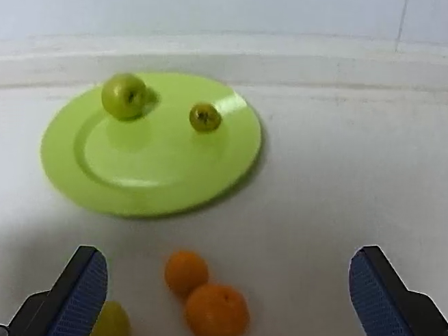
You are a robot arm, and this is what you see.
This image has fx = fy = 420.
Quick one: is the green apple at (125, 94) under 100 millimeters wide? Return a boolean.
true
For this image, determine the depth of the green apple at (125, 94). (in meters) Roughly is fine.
0.43 meters
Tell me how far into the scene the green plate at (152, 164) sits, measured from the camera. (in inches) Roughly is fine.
16 inches
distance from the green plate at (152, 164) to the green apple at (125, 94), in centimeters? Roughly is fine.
8 centimeters
